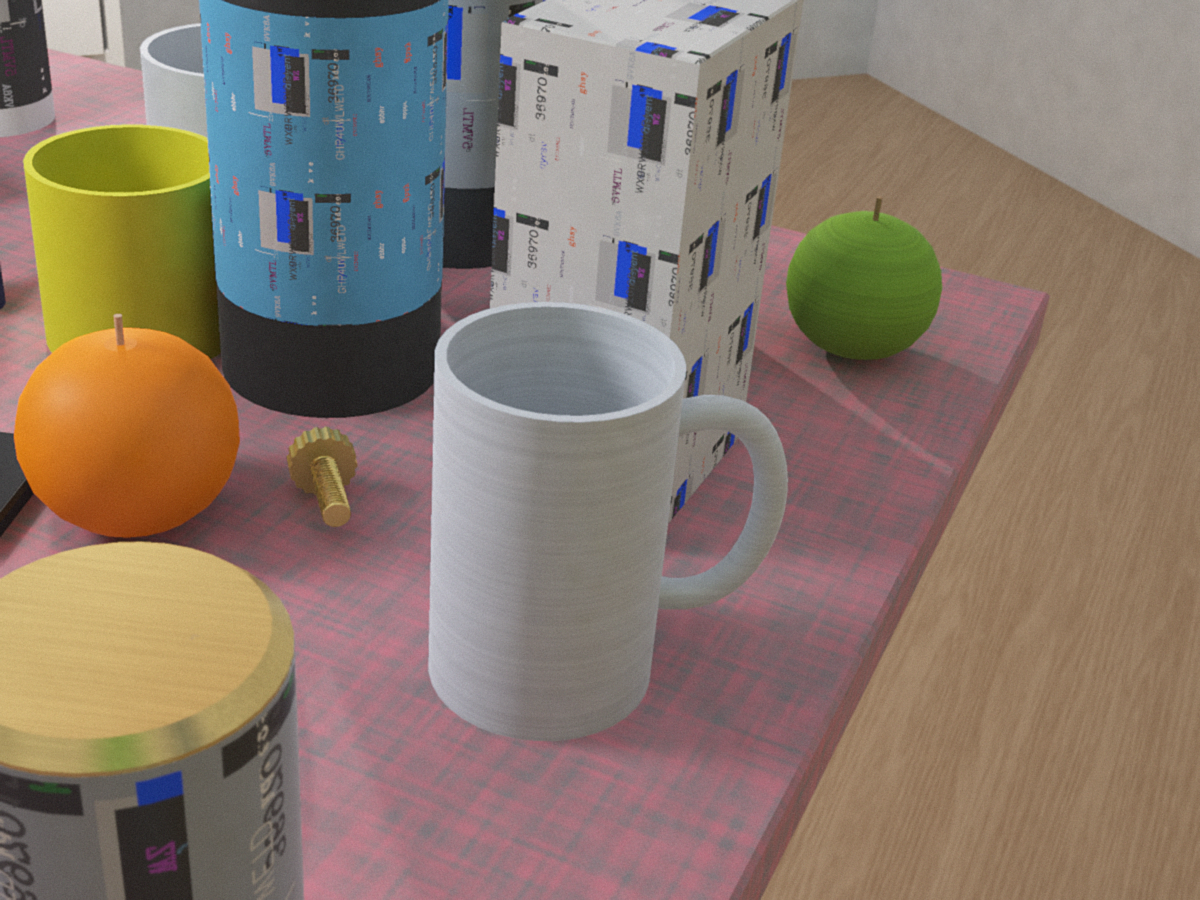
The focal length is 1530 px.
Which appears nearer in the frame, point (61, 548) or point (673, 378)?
point (673, 378)

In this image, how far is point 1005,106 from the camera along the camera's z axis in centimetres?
358.4

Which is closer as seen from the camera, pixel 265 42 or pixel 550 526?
pixel 550 526

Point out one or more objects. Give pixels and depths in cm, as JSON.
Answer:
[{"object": "bolt", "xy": [324, 470], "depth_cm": 53.0}, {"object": "mug", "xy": [124, 234], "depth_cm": 57.7}]

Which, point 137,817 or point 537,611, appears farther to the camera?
point 537,611

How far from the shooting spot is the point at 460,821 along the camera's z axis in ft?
1.368

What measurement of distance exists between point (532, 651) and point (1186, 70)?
9.933ft

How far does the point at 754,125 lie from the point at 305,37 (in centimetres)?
15.3

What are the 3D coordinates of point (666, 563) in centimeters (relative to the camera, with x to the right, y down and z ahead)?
(2.3, 3.9, 52.7)

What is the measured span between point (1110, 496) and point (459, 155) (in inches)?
72.53

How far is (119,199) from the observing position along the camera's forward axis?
570 millimetres

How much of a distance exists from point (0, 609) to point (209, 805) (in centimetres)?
5.6

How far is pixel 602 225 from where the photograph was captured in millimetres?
480

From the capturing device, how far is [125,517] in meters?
0.489

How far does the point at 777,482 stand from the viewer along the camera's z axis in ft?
1.472

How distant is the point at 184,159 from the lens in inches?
24.97

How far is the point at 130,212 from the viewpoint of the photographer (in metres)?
0.573

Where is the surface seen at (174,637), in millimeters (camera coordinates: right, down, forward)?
(-79, 35, 285)
